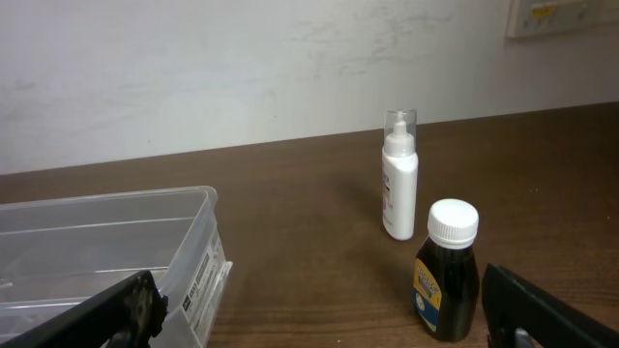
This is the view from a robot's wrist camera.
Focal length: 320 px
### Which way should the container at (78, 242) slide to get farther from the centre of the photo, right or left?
left

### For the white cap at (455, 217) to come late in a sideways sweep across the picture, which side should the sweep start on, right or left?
left

